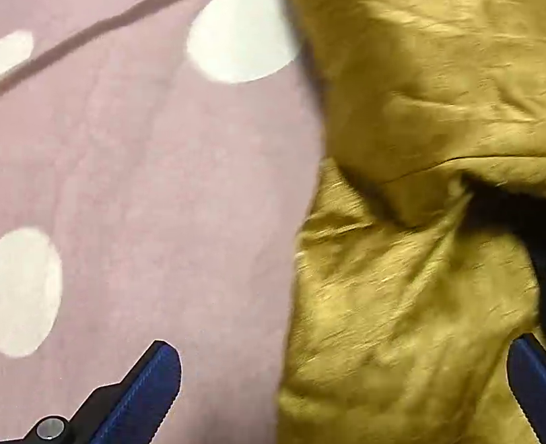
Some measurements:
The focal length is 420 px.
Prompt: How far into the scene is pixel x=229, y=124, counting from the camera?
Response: Depth: 21.2 cm.

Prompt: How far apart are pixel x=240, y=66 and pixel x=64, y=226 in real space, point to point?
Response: roughly 13.2 cm

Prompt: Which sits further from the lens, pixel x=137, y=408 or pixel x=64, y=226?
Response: Pixel x=64, y=226 is deeper.

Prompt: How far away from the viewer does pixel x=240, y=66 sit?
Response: About 22.0 cm from the camera.

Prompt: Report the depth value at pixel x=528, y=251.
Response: About 16.0 cm.

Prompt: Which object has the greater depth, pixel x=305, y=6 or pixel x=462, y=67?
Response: Probably pixel x=305, y=6.

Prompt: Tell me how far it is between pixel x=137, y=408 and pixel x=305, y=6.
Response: The distance is about 19.4 cm.

